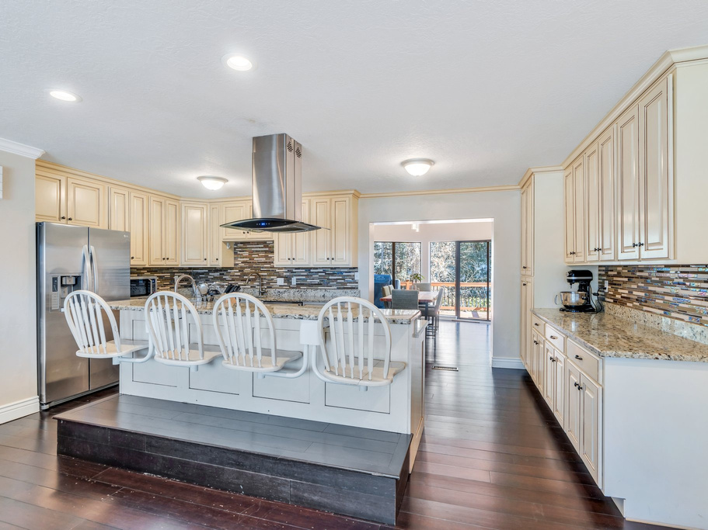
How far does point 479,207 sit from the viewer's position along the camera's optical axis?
15.5 ft

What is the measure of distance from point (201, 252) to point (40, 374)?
2.48 metres

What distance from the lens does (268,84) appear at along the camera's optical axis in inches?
83.5

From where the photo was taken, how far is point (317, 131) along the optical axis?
2838 mm

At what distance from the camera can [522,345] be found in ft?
14.5

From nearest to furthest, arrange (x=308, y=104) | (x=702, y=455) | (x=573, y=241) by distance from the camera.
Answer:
(x=702, y=455) < (x=308, y=104) < (x=573, y=241)

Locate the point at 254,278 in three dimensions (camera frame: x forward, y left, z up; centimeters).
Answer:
(564, 156, -22)

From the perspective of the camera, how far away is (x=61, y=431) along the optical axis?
8.39 feet

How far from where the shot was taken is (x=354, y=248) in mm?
5024

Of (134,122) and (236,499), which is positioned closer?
(236,499)

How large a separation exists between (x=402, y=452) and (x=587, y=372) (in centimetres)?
120

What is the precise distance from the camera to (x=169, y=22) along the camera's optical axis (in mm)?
1586

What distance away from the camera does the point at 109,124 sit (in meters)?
2.73

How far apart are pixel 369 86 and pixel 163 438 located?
254cm

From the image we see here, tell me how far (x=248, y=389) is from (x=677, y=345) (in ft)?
8.83

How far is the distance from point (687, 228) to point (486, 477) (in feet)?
5.91

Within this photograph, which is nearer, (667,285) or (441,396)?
(667,285)

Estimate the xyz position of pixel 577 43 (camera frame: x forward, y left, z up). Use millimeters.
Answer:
(1699, -1082, 1074)

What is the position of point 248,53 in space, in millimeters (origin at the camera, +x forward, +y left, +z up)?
(1803, 530, 1069)

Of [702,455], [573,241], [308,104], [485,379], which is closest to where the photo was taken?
[702,455]

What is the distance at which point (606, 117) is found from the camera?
2.50 metres

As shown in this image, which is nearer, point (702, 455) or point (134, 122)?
point (702, 455)

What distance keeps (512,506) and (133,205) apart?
508 cm
